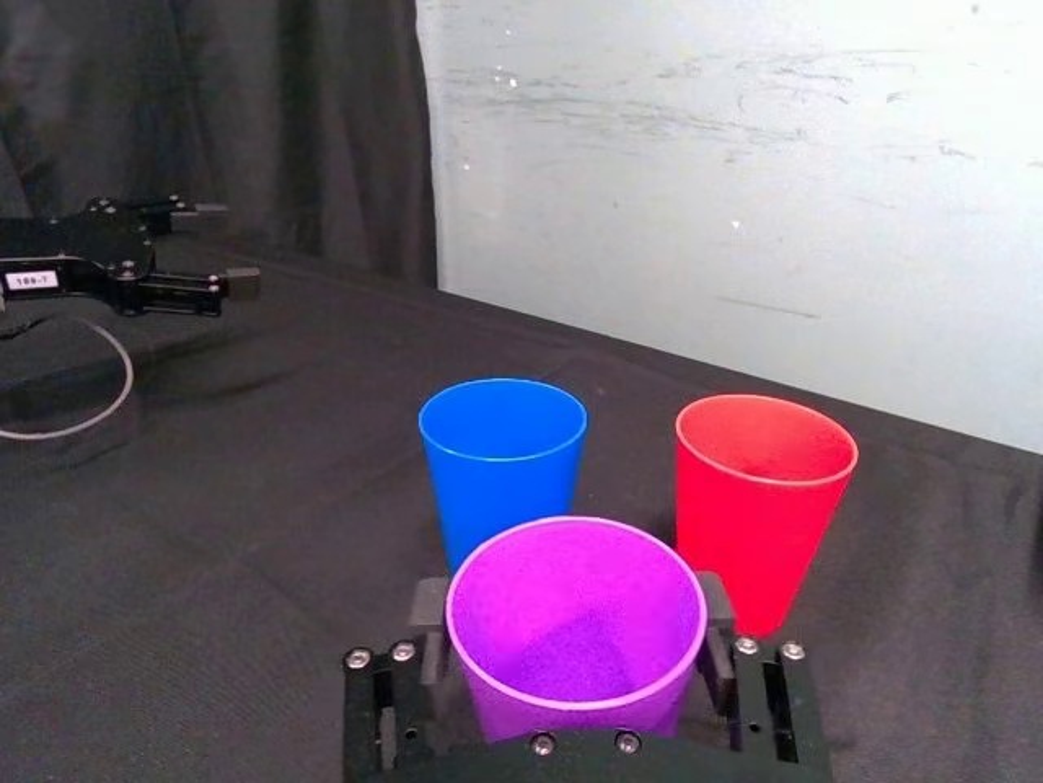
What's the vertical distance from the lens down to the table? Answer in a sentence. It's 20.1cm up.
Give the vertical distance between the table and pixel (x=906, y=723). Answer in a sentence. Its height is 0.0cm.
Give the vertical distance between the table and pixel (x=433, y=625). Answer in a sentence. Its height is 8.6cm.
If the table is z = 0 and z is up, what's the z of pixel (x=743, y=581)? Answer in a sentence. Its height is 3.7cm.
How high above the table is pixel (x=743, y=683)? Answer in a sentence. It's 9.0cm up.
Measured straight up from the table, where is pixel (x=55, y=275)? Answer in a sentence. It's 9.8cm up.
